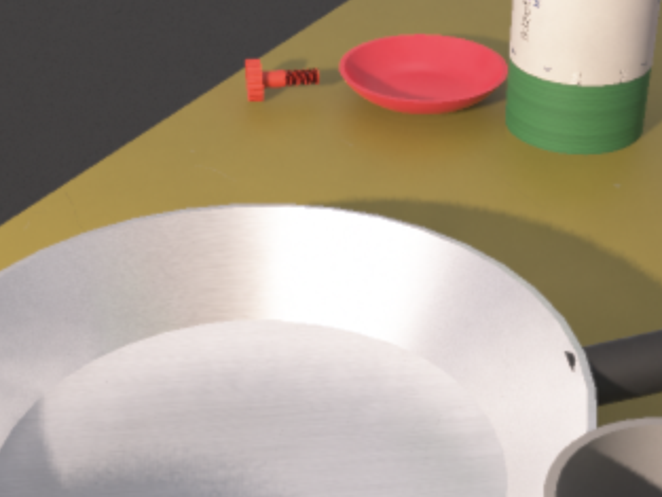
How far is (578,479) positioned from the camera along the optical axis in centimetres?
33.4

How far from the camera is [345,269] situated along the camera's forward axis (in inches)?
20.88

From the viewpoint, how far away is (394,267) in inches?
20.56

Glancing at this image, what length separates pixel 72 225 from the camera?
0.61m

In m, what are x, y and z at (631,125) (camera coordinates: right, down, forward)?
(0.160, -0.065, 0.671)

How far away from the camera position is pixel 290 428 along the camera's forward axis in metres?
0.48

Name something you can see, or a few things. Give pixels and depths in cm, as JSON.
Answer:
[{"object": "pan", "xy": [290, 428], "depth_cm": 47.6}, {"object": "bolt", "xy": [276, 79], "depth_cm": 72.2}]

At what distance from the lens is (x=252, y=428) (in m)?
0.48

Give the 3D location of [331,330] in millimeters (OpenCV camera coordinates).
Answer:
(0, 34, 529)

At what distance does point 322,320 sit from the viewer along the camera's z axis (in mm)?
533

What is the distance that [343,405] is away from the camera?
48.7 centimetres
